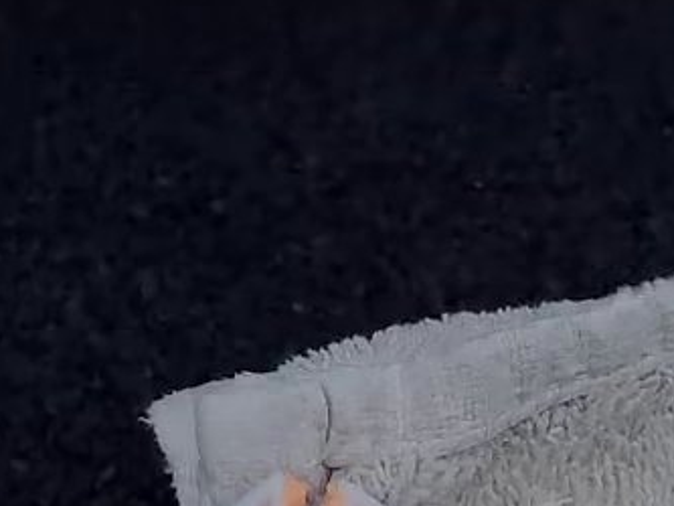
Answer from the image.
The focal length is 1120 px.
From the lens, the point at [369, 430] is about 15.1 centimetres away.
Along the camera's viewing axis, the point at [274, 343] is 17.7 centimetres out.
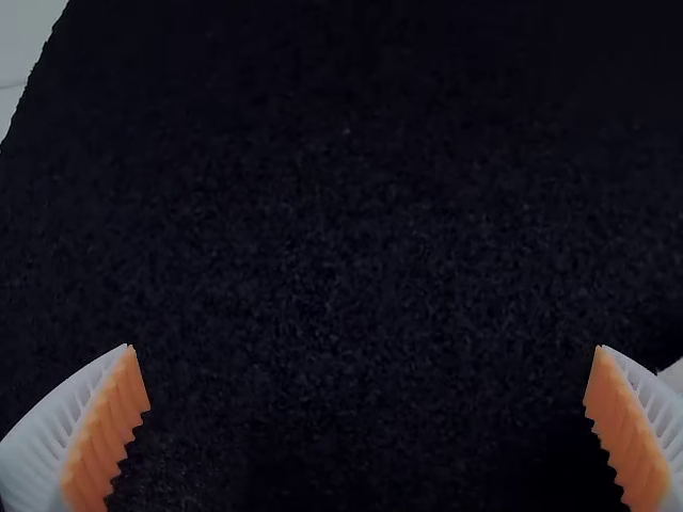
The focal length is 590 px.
From the lens, the point at [46, 155] is about 20.1 centimetres away.
Along the camera's viewing axis, the point at [458, 298] is 18.5 centimetres out.
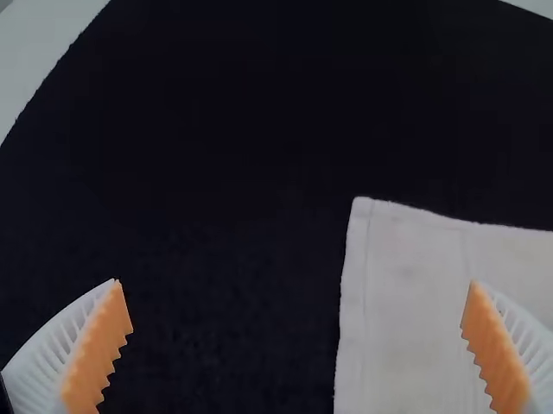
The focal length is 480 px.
From the lens, the point at [37, 34] is about 42.6 centimetres away.
Along the camera's viewing axis, the point at [392, 323] is 26.5 centimetres out.
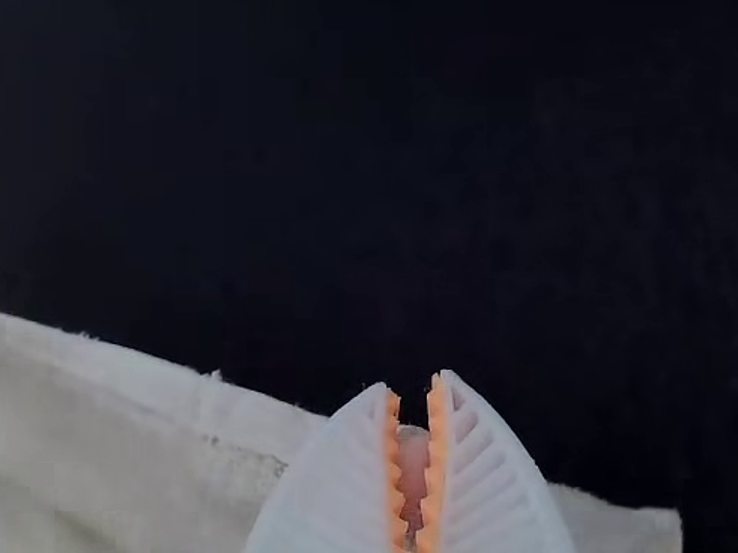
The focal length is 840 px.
From the lens, the point at [555, 433] is about 23.8 centimetres away.
Along the camera's viewing axis, the point at [334, 403] is 28.8 centimetres out.
